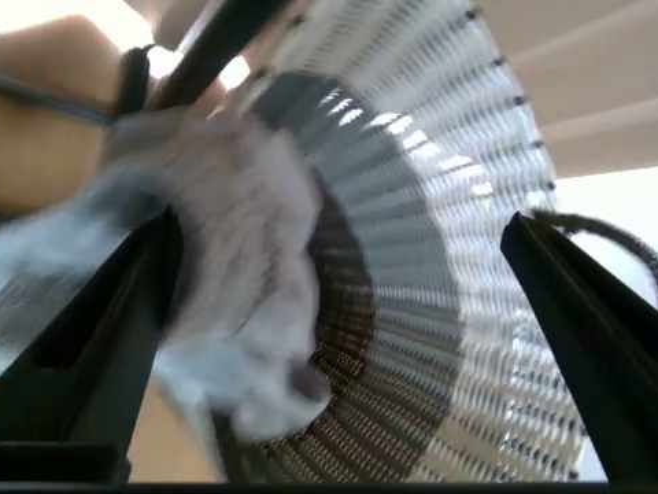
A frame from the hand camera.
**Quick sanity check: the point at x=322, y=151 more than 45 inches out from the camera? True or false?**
false

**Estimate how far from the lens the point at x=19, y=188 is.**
52.2 centimeters

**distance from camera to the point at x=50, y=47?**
52.7 centimeters

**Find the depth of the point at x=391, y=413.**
57.2 centimeters

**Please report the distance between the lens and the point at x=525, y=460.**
43.4 centimeters

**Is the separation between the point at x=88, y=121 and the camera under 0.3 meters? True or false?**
false

